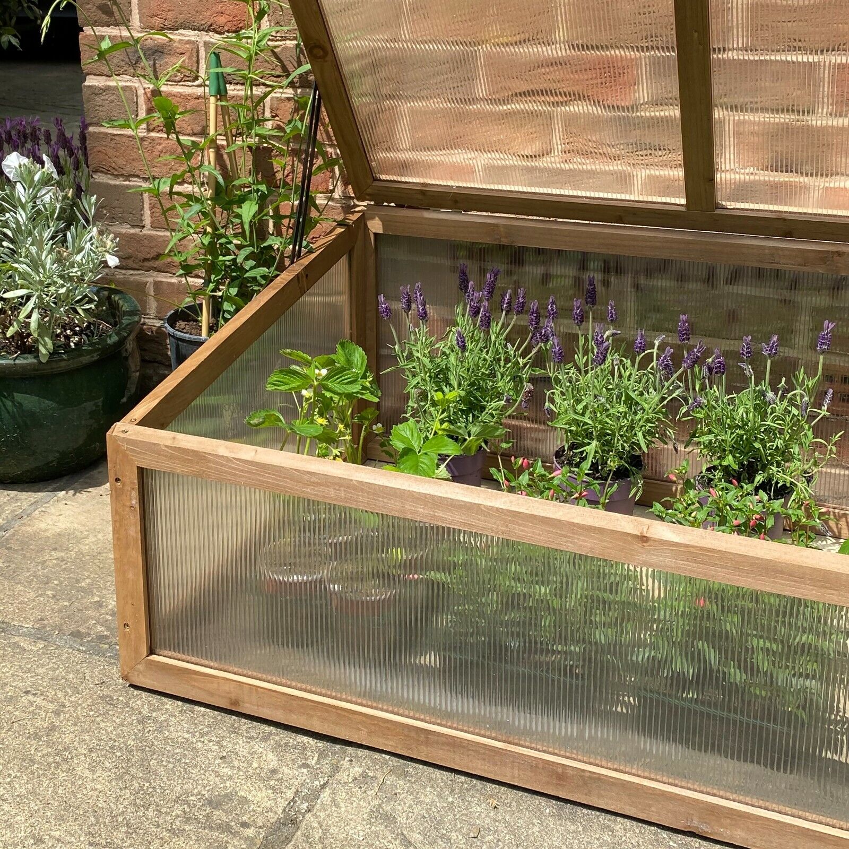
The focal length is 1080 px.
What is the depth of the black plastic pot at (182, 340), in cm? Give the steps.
Edges: (173, 310), (183, 362)
Actual span ≈ 15.3 cm
Span in pixels = √((183 - 173)² + (362 - 310)²) = 53 px
Distance from the camera = focal length × actual span / span in pixels = 1080 × 15.3 / 53 = 311.8 cm
